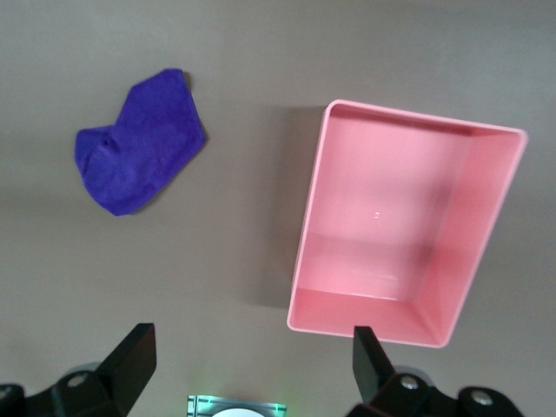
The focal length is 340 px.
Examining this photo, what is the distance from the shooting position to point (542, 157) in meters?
0.50

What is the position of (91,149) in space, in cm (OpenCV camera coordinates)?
(-26.8, -8.6, 47.5)

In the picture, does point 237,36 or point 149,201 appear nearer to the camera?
point 237,36

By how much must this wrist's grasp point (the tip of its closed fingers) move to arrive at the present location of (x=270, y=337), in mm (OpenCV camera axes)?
(-7, 172, 446)

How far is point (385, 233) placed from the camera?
0.54 meters

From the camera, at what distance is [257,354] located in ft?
2.04

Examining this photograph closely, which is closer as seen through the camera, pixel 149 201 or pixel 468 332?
pixel 149 201

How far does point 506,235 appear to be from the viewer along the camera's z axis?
21.33 inches

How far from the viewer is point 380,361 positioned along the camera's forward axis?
0.384ft

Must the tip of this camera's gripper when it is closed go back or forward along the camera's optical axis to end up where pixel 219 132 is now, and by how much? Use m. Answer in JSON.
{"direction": "forward", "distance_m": 0.329}

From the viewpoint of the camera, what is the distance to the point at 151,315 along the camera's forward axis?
0.60 meters

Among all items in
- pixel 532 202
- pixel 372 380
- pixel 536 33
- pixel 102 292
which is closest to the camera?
pixel 372 380

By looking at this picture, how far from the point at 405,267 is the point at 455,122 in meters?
0.26

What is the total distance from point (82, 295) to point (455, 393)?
722 millimetres

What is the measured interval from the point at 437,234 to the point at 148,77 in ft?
1.63

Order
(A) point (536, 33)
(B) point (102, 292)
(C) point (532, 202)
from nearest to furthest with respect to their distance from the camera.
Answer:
1. (A) point (536, 33)
2. (C) point (532, 202)
3. (B) point (102, 292)

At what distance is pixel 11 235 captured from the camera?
0.55 meters

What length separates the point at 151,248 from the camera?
0.55 meters

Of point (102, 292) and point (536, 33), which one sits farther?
point (102, 292)

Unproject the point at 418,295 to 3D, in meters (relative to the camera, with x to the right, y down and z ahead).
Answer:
(0.237, 0.147, 0.574)

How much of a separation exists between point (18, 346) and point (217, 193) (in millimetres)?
488

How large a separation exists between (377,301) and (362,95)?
33.7 centimetres

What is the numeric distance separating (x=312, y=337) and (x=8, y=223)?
21.47 inches

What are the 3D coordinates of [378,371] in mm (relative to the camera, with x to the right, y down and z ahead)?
(33, 55, 114)

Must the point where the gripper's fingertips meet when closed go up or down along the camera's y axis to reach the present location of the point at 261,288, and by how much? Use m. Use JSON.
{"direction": "down", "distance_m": 0.076}

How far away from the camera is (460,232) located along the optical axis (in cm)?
48.6

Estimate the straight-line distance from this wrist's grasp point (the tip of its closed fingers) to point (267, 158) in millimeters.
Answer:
366
